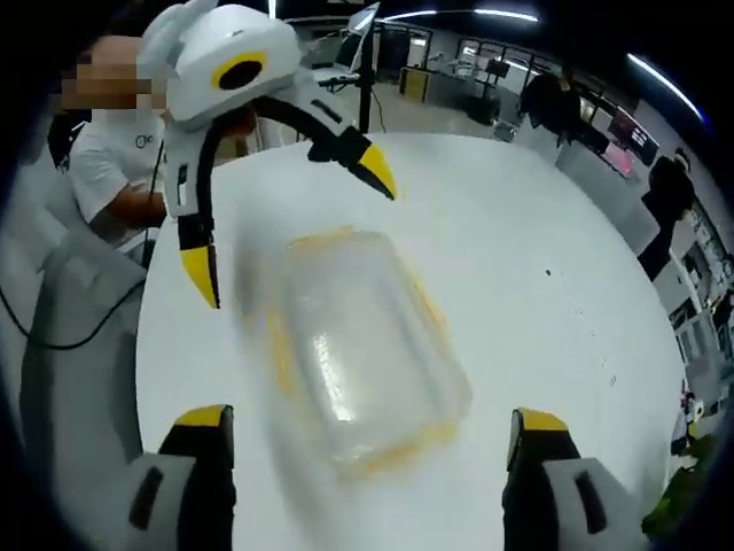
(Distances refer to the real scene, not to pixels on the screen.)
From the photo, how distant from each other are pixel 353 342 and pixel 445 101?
4880mm

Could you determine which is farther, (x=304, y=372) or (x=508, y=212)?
(x=508, y=212)

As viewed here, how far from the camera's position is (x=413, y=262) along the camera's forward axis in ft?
0.948

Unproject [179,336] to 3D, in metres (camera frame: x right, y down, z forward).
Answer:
(-0.216, 0.050, 0.213)

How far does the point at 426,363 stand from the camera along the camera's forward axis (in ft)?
0.730

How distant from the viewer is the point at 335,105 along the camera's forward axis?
134 mm

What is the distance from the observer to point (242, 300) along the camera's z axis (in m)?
0.245

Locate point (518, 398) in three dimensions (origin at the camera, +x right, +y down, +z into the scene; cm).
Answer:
(16.0, 11.2, 20.2)

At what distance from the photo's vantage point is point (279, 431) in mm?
178

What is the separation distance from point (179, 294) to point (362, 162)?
0.885 ft

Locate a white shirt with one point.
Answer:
[108,172]

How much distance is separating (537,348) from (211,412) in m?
0.314

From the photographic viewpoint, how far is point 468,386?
21.0cm

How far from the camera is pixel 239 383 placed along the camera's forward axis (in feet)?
0.644

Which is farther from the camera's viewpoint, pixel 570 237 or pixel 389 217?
pixel 570 237

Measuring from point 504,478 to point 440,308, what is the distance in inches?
7.87

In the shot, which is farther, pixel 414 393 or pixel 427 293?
pixel 427 293

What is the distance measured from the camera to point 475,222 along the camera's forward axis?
345 mm
